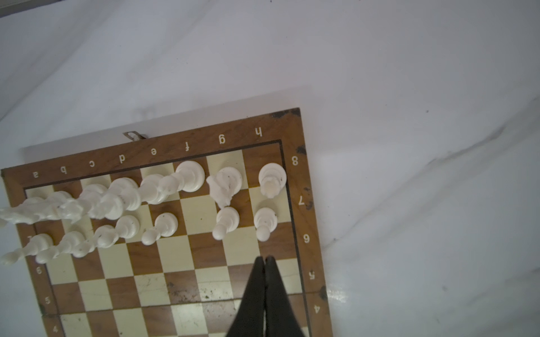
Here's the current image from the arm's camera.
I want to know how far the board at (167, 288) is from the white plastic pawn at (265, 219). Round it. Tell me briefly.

roughly 0.10 metres

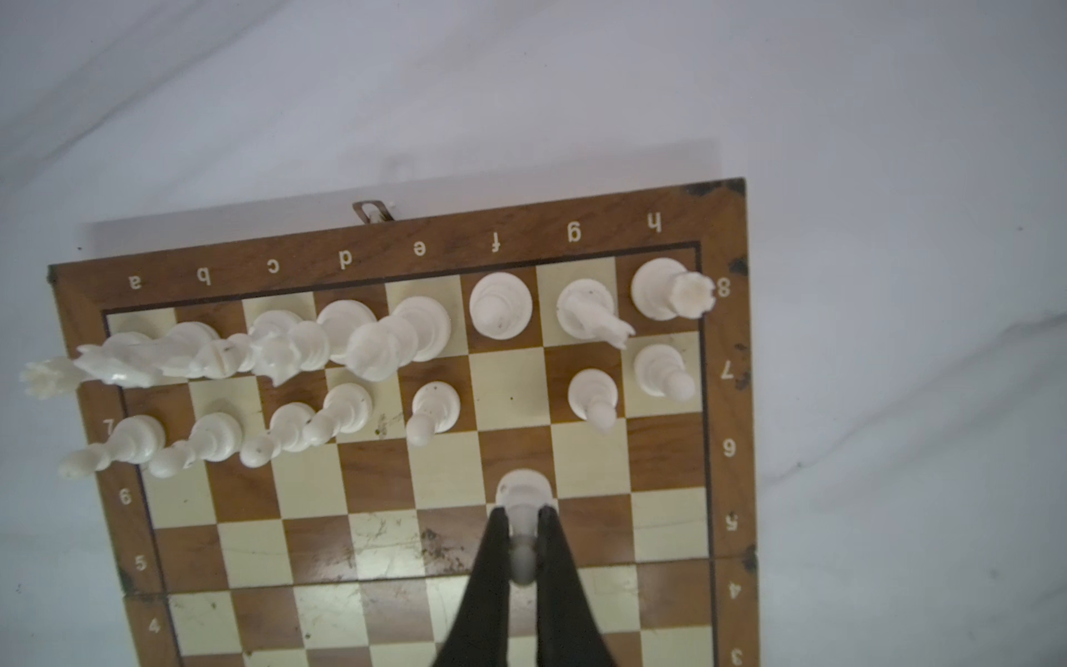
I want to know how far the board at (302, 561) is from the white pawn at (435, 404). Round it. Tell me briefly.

roughly 0.08 metres

